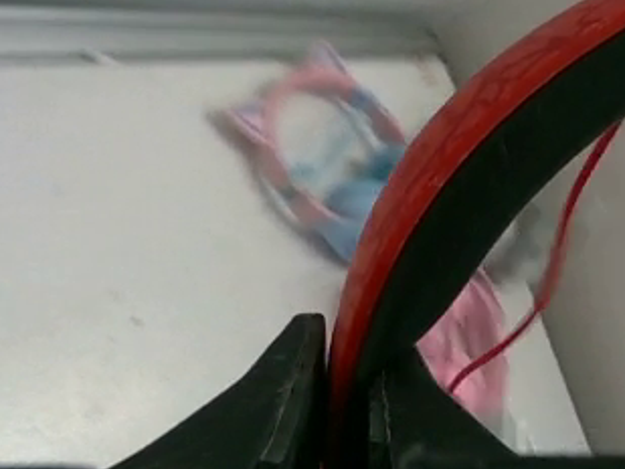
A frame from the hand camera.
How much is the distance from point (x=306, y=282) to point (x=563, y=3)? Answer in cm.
~50 cm
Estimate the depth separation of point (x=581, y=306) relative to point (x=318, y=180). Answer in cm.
~17 cm
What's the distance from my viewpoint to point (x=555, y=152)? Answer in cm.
~10 cm
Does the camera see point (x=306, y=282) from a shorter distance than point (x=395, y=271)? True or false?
False
